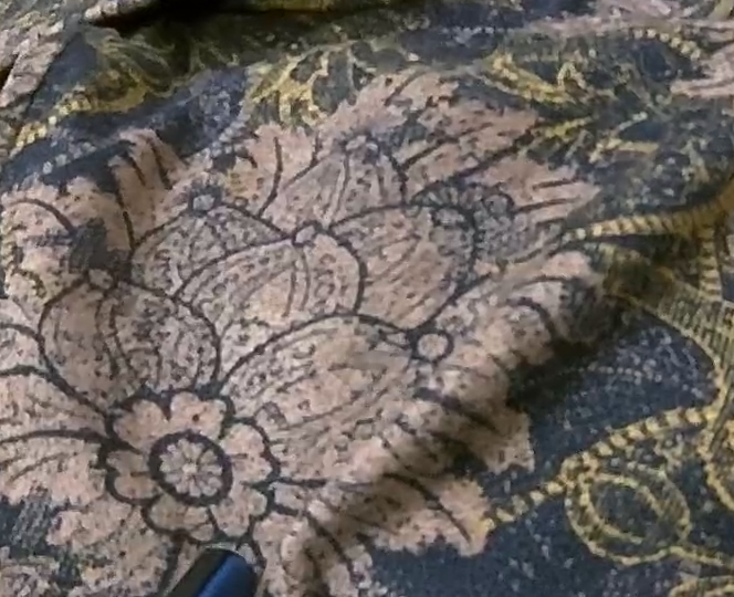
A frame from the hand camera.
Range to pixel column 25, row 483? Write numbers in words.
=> one hundred seventeen millimetres
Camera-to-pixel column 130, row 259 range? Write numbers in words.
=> one hundred forty-four millimetres
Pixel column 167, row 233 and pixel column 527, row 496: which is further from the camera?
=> pixel column 167, row 233
